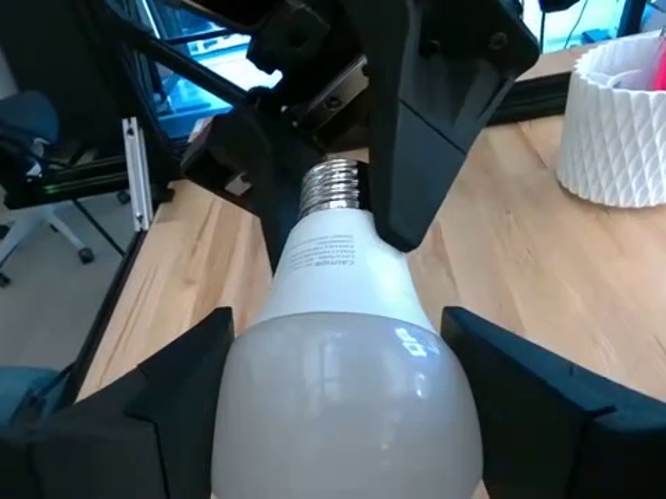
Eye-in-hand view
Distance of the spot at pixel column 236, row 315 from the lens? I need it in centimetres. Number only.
44.4
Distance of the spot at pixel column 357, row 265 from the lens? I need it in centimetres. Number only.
10.4
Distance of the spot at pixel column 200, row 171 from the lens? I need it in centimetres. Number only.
20.6
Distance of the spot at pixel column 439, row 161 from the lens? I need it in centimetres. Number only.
12.8
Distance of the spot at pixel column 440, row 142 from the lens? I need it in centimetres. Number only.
13.0
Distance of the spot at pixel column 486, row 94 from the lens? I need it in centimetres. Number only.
14.6
